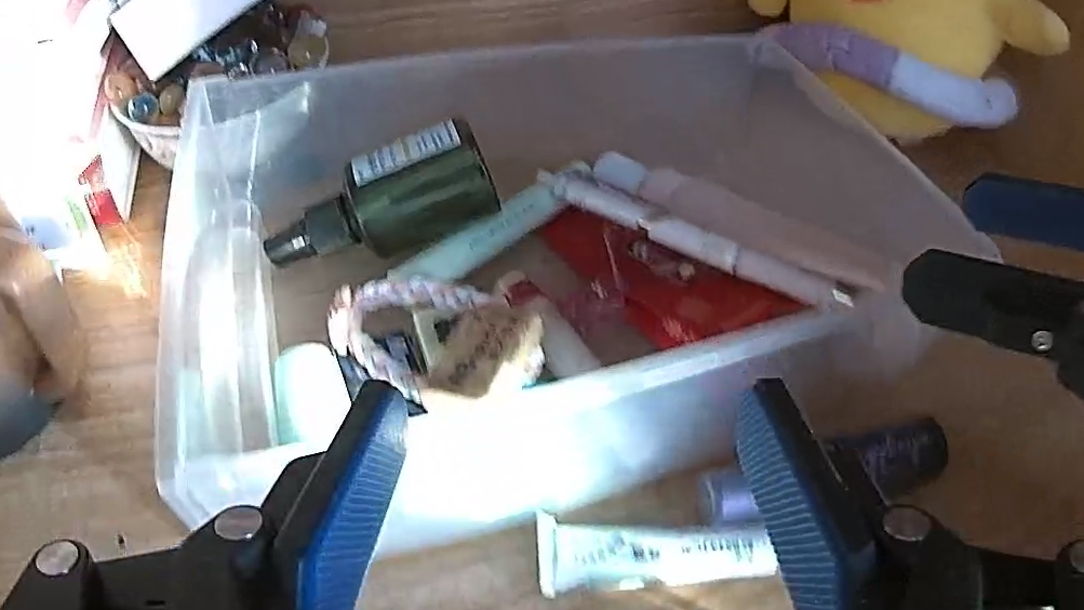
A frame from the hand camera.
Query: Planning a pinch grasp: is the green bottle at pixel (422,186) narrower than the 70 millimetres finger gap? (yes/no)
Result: yes
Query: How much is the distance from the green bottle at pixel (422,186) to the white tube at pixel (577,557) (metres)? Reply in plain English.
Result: From the green bottle at pixel (422,186) to the white tube at pixel (577,557) it is 0.138 metres.
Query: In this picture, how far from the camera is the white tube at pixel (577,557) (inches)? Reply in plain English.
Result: In this image, the depth of the white tube at pixel (577,557) is roughly 7.0 inches.
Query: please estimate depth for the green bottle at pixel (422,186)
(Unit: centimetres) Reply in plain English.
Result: Along the camera's viewing axis, the green bottle at pixel (422,186) is 23.7 centimetres out.
